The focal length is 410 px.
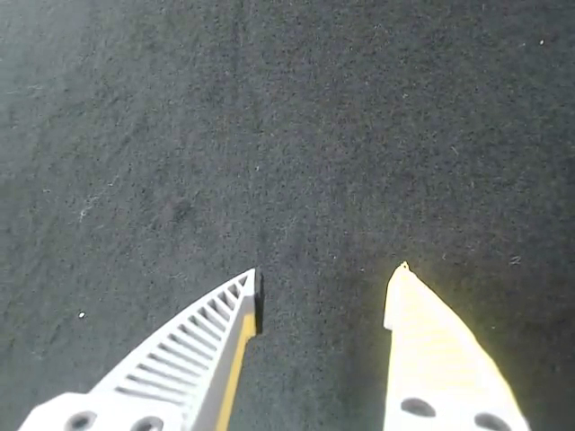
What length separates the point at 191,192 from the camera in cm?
20.0

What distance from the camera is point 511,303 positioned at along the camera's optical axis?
148 millimetres

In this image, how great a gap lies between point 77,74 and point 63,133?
4.1cm

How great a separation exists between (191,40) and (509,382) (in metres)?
0.224

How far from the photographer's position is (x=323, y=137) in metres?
0.191

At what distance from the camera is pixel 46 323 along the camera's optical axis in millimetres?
197

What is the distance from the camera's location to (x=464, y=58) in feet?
0.613

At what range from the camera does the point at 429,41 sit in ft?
0.639

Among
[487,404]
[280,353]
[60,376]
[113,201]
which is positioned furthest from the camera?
[113,201]

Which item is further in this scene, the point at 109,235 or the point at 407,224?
the point at 109,235

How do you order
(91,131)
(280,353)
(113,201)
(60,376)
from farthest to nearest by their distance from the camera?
(91,131) → (113,201) → (60,376) → (280,353)

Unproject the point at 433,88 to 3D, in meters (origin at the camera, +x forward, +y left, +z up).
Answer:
(0.186, -0.070, 0.055)

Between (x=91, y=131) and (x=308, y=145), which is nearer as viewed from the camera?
(x=308, y=145)

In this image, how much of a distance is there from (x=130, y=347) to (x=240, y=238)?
2.69 inches

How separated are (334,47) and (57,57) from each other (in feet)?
0.580

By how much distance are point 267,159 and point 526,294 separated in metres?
0.119

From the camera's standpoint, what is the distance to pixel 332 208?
178 millimetres

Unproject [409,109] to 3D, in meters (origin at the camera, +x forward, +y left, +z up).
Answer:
(0.185, -0.059, 0.046)

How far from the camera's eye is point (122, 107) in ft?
0.759

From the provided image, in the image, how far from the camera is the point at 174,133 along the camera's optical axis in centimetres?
21.5

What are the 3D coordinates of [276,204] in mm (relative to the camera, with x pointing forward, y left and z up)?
(186, 1, 3)

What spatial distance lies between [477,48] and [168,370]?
0.612 ft

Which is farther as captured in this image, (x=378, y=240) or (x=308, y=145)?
(x=308, y=145)
